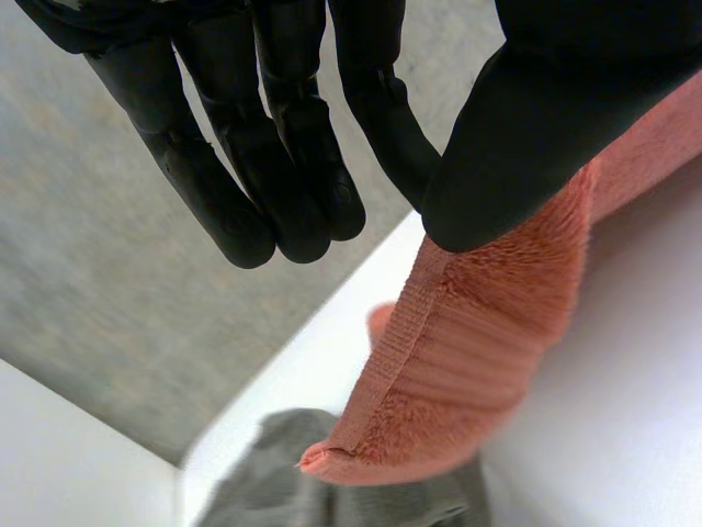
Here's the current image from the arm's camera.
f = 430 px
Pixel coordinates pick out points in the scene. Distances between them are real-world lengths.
The spot at 444,488 and the spot at 255,508 sit about 5.7 inches from each other.
The vector from the spot at 82,98 to the spot at 236,507 has a length of 20.2 inches.
The real-world distance between the spot at 577,328 and the spot at 364,181 is approximately 17.2 inches.
